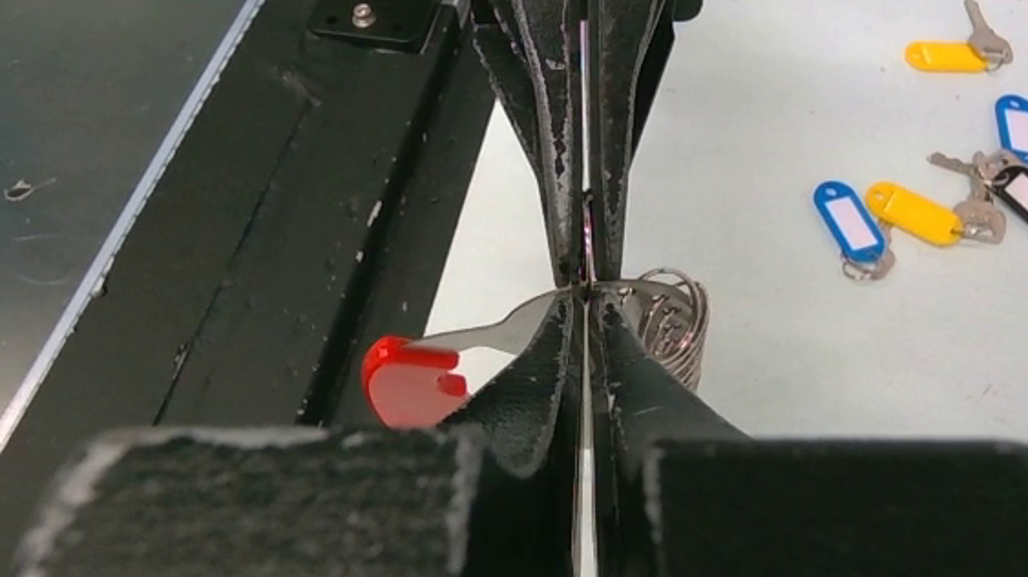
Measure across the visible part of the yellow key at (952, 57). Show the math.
Real size ≈ 4.4 cm
Opposite edges: (904, 55), (983, 59)
Size in pixels = sqrt((983 - 904)^2 + (59 - 55)^2) = 79 px
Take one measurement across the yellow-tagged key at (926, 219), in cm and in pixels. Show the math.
Real size ≈ 4.8 cm
Opposite edges: (868, 193), (961, 235)
Size in pixels = sqrt((961 - 868)^2 + (235 - 193)^2) = 102 px
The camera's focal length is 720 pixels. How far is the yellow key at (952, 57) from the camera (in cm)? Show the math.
Distance from the camera = focal length * real size / size in pixels = 720 * 4.4 / 79 = 40.1 cm
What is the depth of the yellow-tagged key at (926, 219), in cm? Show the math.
Distance from the camera = focal length * real size / size in pixels = 720 * 4.8 / 102 = 33.9 cm
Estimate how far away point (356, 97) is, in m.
0.397
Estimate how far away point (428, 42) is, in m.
0.419
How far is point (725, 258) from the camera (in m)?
0.350
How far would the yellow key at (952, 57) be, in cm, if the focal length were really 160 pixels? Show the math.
Distance from the camera = focal length * real size / size in pixels = 160 * 4.4 / 79 = 8.9 cm
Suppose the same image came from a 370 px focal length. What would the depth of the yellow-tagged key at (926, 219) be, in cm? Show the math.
Distance from the camera = focal length * real size / size in pixels = 370 * 4.8 / 102 = 17.4 cm
